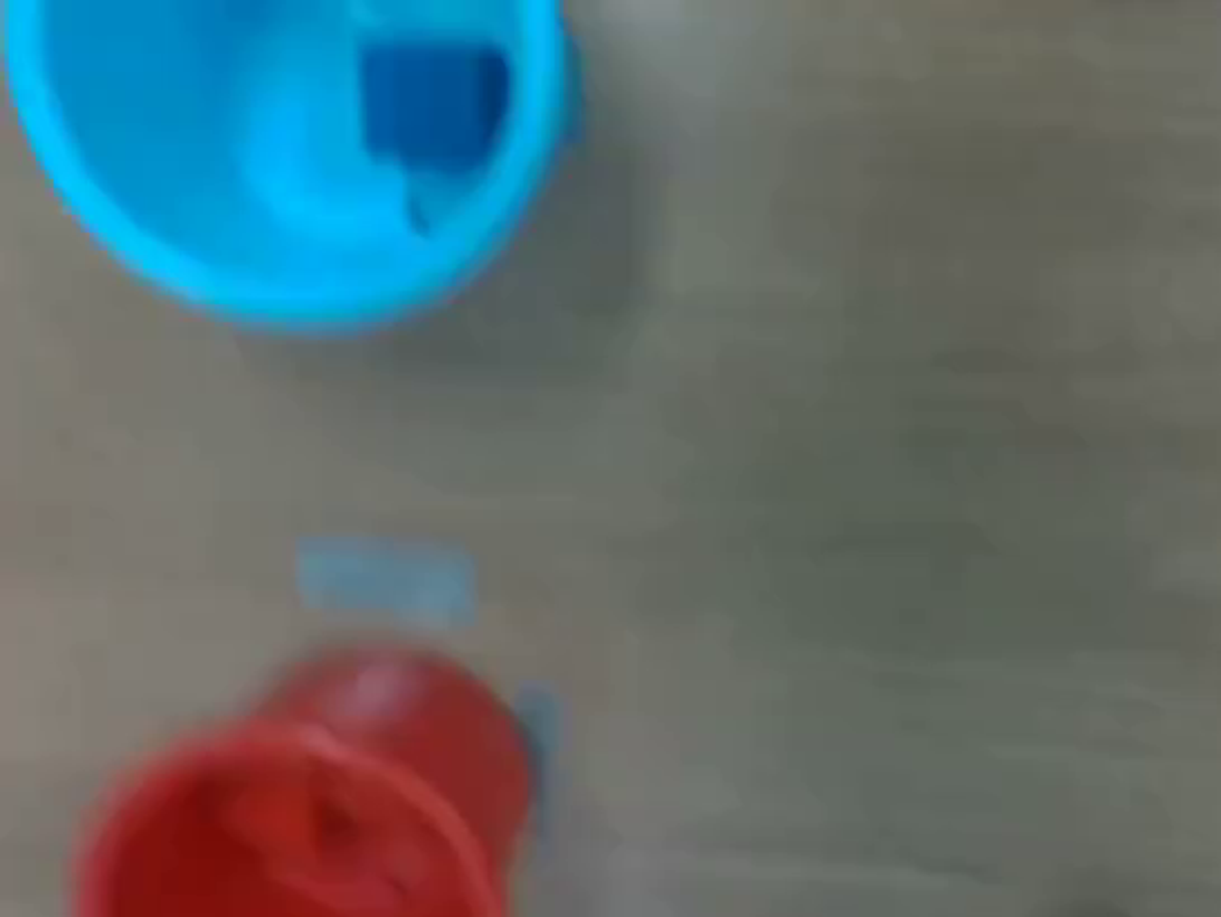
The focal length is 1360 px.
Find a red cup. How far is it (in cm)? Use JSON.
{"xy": [291, 904], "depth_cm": 36.5}
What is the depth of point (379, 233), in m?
0.318
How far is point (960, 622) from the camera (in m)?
0.346
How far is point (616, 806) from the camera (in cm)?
36.6
